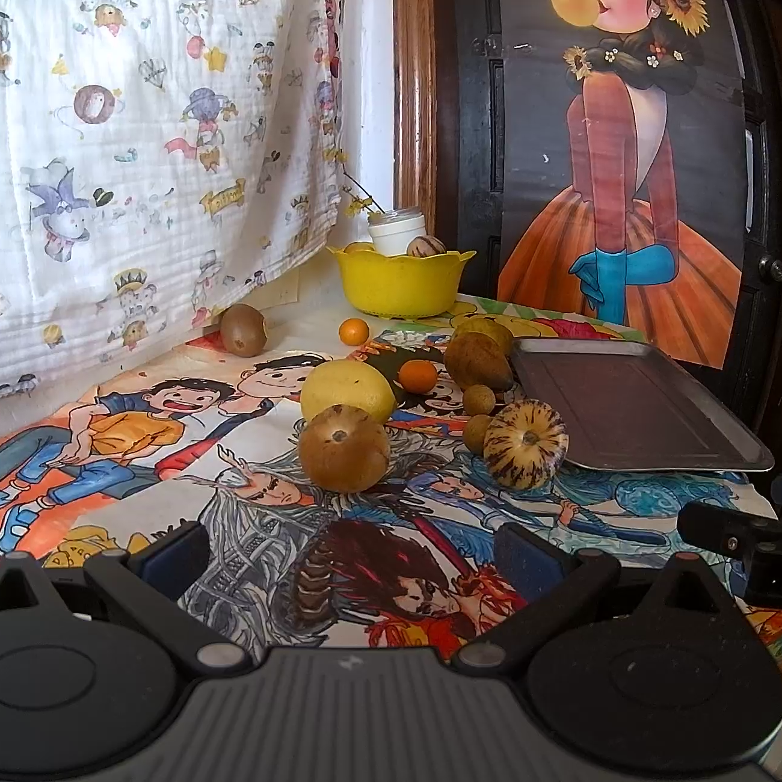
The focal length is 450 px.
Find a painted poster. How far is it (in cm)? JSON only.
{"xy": [626, 131], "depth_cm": 67.0}
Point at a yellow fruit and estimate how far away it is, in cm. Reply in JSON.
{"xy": [346, 381], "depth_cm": 27.9}
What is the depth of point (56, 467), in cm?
24.2
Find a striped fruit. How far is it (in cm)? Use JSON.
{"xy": [526, 441], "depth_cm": 23.1}
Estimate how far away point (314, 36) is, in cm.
46.7
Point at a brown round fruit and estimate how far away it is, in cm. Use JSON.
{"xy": [342, 449], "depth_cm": 22.8}
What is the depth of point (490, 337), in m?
0.38
